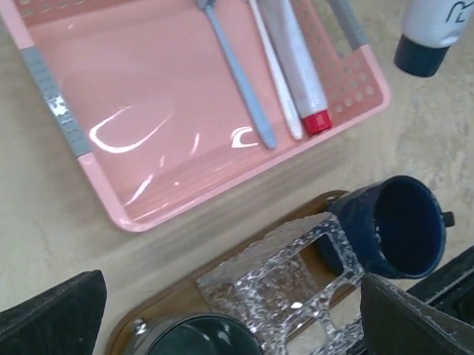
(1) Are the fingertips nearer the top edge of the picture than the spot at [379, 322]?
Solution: Yes.
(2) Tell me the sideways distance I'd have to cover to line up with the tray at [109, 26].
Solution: Approximately 12.5 cm to the left.
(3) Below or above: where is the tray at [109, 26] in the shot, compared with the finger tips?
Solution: In the shot, the tray at [109, 26] is above the finger tips.
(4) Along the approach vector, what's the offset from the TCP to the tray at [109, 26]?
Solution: That'd be 31.0 cm.
